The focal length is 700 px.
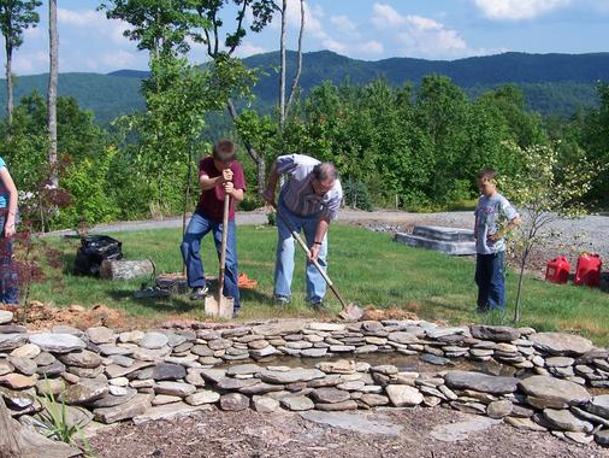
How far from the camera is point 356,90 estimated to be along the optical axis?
2265 inches

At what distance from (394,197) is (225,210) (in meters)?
26.0

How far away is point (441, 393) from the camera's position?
5268 millimetres

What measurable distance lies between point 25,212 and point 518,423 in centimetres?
473

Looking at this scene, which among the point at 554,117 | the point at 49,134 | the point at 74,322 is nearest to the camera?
the point at 74,322

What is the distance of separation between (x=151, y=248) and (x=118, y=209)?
10.6 m

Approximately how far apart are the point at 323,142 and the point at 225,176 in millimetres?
12645

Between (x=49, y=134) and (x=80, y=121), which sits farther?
(x=80, y=121)

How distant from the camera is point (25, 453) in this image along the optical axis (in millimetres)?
4157

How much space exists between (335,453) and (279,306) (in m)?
2.47

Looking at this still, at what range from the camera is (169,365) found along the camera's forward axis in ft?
17.0

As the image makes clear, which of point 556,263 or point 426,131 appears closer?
point 556,263

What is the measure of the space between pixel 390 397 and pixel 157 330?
1943mm

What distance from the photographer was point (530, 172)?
7006 millimetres

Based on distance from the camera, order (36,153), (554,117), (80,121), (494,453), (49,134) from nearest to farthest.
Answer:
(494,453) → (36,153) → (49,134) → (80,121) → (554,117)

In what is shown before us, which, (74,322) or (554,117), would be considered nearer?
(74,322)

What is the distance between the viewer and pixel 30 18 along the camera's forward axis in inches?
1191

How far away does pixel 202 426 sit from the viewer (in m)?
4.66

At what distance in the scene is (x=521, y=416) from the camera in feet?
16.5

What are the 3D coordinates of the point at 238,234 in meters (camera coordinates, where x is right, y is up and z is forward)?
(-1.36, -0.11, 14.42)

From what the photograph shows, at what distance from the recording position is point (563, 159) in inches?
1150

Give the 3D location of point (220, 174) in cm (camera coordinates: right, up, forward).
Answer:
(-75, 49, 624)

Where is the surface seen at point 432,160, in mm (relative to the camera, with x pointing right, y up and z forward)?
(6406, 3406, 35196)
